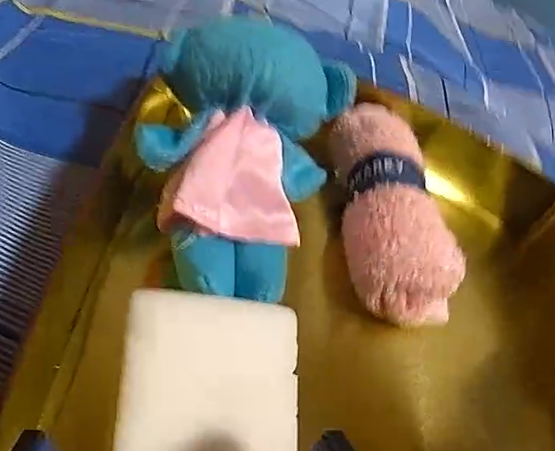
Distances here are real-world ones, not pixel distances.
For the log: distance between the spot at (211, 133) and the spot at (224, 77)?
around 2.8cm
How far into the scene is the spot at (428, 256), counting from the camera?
around 20.7cm
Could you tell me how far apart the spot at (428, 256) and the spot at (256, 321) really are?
around 8.8cm
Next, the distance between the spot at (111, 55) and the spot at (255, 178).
around 17.3cm
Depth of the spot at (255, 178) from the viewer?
around 20.5cm
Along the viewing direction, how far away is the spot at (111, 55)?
around 30.8cm
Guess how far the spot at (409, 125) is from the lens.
around 28.2cm
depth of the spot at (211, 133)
around 20.1cm
